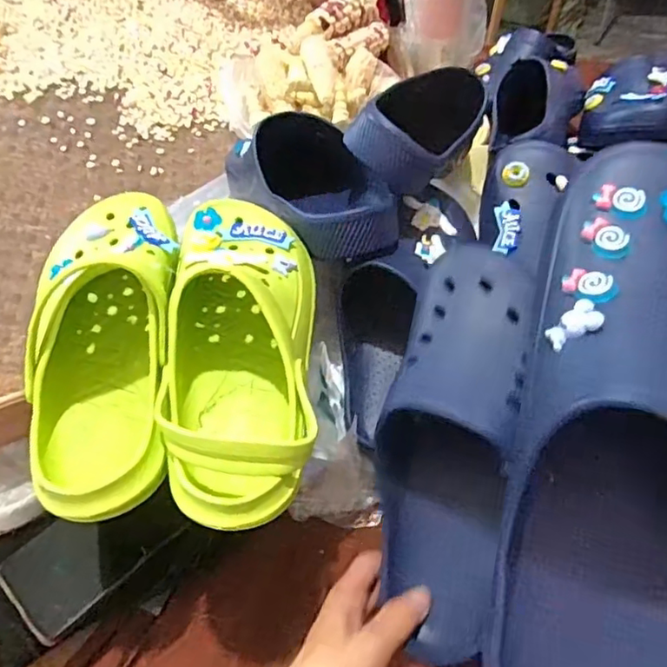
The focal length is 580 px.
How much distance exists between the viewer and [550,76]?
29.75 inches

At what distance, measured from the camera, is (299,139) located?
616 millimetres

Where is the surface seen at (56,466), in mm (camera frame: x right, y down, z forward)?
(-187, 90, 387)

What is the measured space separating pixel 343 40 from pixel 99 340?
62.3cm

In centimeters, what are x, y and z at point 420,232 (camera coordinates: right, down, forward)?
(8.3, -9.6, 54.8)

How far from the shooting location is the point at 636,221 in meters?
0.29

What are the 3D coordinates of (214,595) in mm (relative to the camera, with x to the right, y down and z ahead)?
(-100, 222, 488)

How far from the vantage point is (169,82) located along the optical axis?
92.2cm

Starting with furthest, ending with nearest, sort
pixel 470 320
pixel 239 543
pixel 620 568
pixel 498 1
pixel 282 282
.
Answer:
pixel 498 1
pixel 239 543
pixel 282 282
pixel 470 320
pixel 620 568

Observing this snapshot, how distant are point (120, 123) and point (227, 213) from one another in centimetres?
46.8

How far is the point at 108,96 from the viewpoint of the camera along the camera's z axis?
2.929 ft

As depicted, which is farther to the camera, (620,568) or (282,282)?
(282,282)

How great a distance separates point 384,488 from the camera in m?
0.41

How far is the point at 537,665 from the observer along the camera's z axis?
0.27m

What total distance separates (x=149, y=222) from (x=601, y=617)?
1.405 ft

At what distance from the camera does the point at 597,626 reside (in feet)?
0.89

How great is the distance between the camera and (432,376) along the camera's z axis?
0.40 m

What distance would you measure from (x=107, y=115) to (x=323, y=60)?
34.9 cm

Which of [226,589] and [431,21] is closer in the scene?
[226,589]

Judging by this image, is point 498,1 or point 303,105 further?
point 498,1

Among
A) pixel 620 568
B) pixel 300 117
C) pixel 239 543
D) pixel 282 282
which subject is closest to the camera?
pixel 620 568

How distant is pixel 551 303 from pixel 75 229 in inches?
15.72

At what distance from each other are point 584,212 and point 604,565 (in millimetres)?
177
